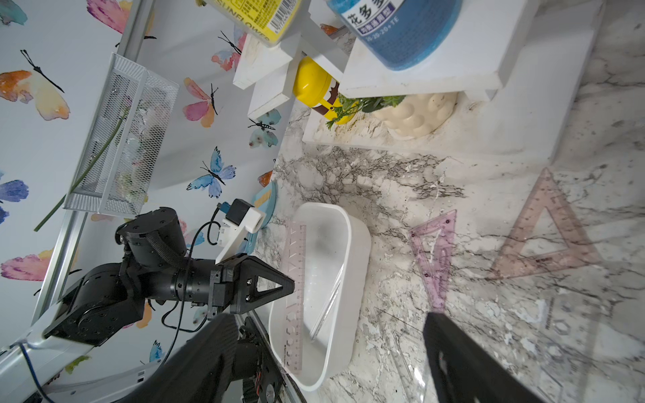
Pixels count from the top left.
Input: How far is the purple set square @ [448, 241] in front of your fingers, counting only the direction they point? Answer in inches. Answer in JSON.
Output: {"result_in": 6.4}
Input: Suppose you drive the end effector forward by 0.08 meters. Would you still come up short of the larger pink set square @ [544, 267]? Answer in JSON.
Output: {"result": true}
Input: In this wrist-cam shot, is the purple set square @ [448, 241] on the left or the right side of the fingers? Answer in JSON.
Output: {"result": "right"}
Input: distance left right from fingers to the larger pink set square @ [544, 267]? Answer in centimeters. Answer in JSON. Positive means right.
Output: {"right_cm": 20.2}
